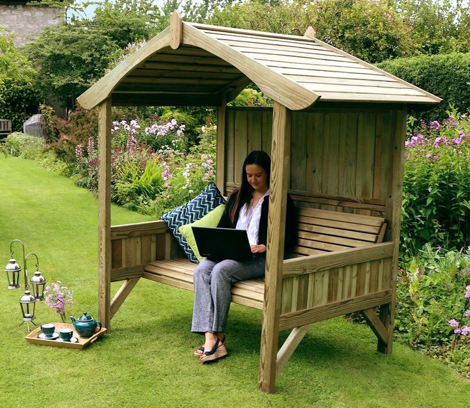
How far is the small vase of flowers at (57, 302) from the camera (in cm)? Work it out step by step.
Edges: (61, 283), (61, 320)
True size ≈ 27.0 cm
Apparent size = 320 − 283 = 37 px
Focal length ≈ 680 px
Depth = focal length × true size / apparent size = 680 × 27.0 / 37 = 496.2 cm
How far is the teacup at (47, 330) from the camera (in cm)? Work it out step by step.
Edges: (40, 329), (55, 329)
True size ≈ 9.9 cm
Apparent size = 55 − 40 = 15 px
Depth = focal length × true size / apparent size = 680 × 9.9 / 15 = 448.8 cm
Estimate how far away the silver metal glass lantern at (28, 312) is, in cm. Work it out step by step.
Edges: (28, 289), (28, 331)
True size ≈ 29.9 cm
Apparent size = 331 − 289 = 42 px
Depth = focal length × true size / apparent size = 680 × 29.9 / 42 = 484.1 cm
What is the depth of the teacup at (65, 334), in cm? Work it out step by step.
Edges: (59, 334), (73, 334)
True size ≈ 9.7 cm
Apparent size = 73 − 59 = 14 px
Depth = focal length × true size / apparent size = 680 × 9.7 / 14 = 471.1 cm
